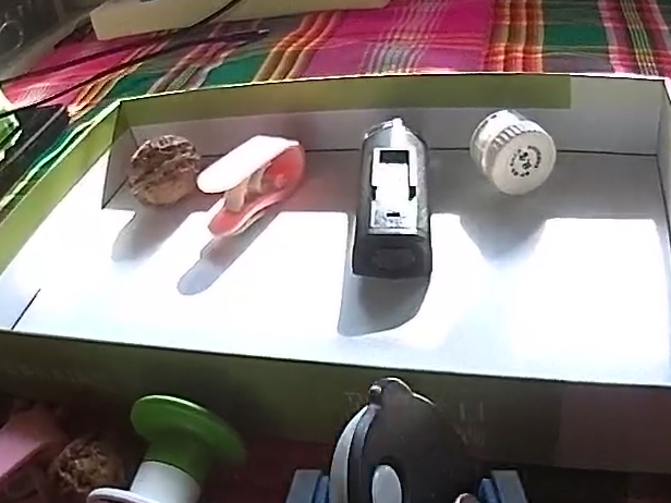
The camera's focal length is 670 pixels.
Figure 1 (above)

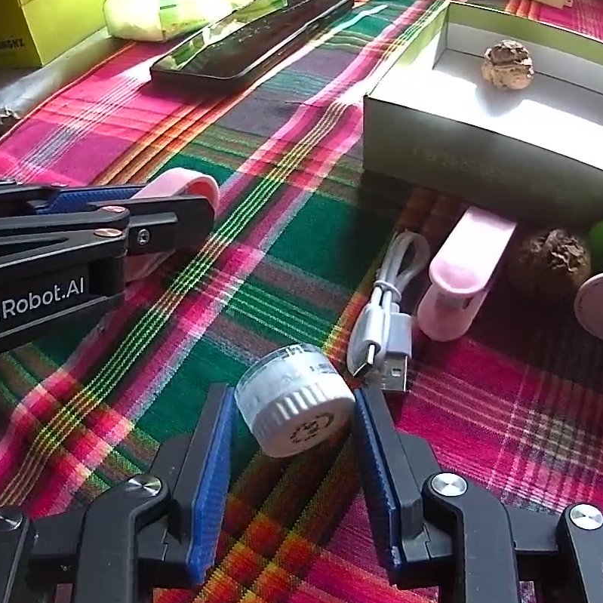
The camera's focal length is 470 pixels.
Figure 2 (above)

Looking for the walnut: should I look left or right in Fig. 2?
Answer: Right.
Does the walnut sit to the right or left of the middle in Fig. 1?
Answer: Left.
